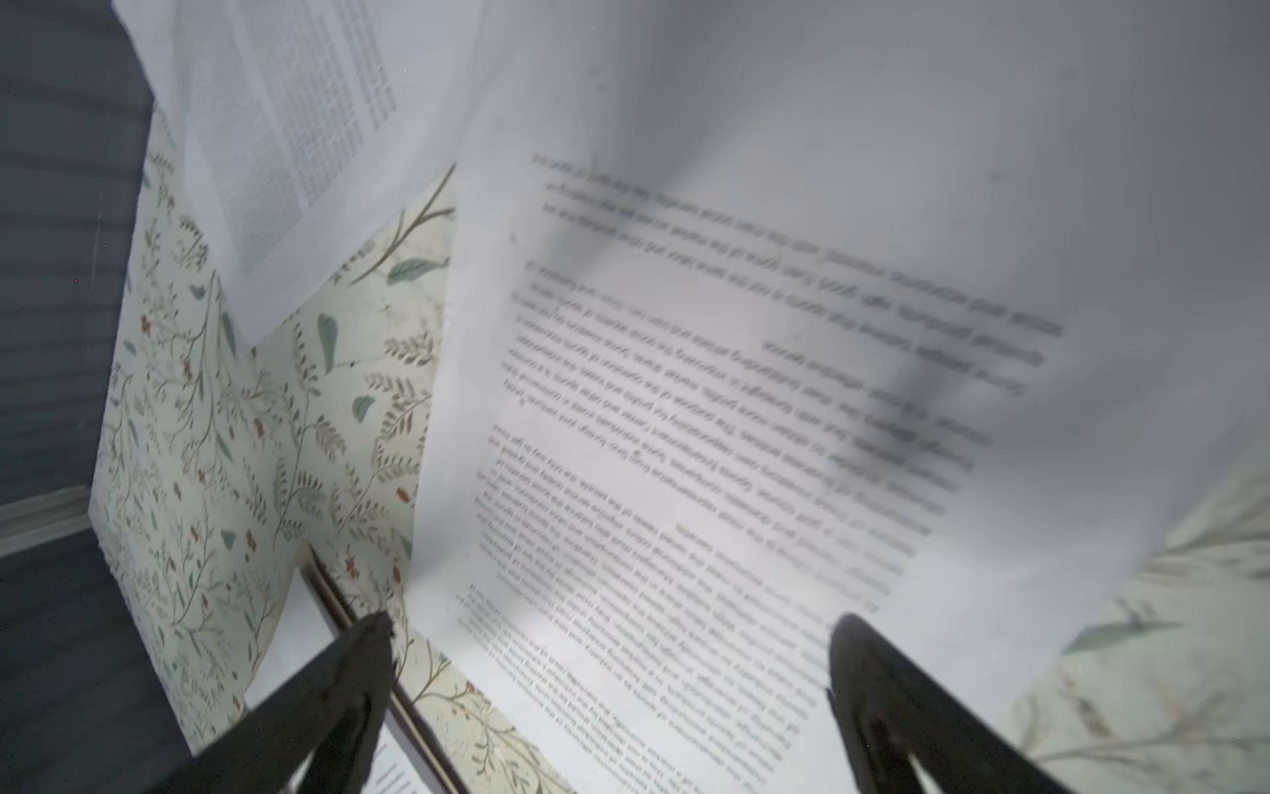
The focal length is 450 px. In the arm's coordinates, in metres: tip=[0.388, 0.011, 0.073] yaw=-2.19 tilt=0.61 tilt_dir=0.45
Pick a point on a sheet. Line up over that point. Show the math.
Sheet: pixel (319, 114)
Spot straight below the gripper: (704, 523)
Gap right in the picture: about -0.182 m
Gap up in the picture: about 0.144 m
Picture right, in the arm's axes = (cos(yaw), sin(yaw)) = (cos(-2.19), sin(-2.19)) = (-0.580, -0.814)
Picture up, in the arm's axes = (-sin(yaw), cos(yaw)) = (0.814, -0.580)
Move = gap right * picture right + gap up * picture up = -0.182 * (-0.580, -0.814) + 0.144 * (0.814, -0.580) = (0.223, 0.065) m
Target = tip + move = (0.388, 0.011) + (0.223, 0.065) = (0.611, 0.076) m
Distance to move = sqrt(0.223^2 + 0.065^2) = 0.232 m
Lined up already (within 0.02 m)? 0.232 >= 0.02, so no
